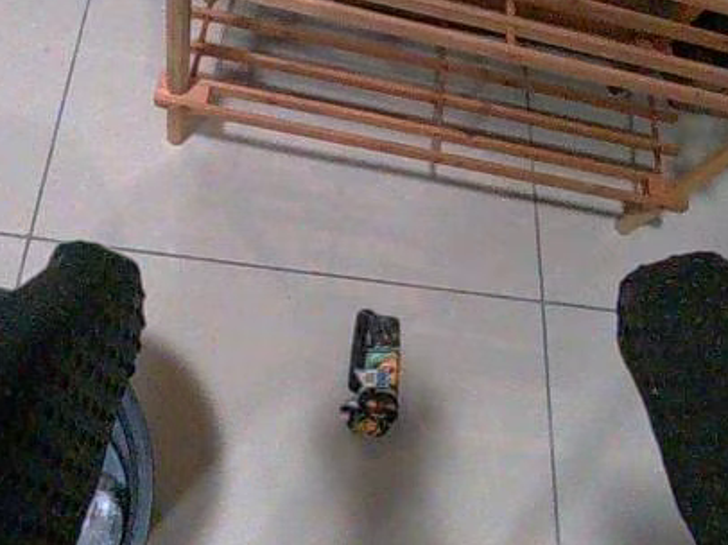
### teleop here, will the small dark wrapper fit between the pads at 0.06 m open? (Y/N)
Y.

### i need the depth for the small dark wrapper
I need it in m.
It's 0.698 m away.

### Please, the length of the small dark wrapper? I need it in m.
Around 0.115 m long.

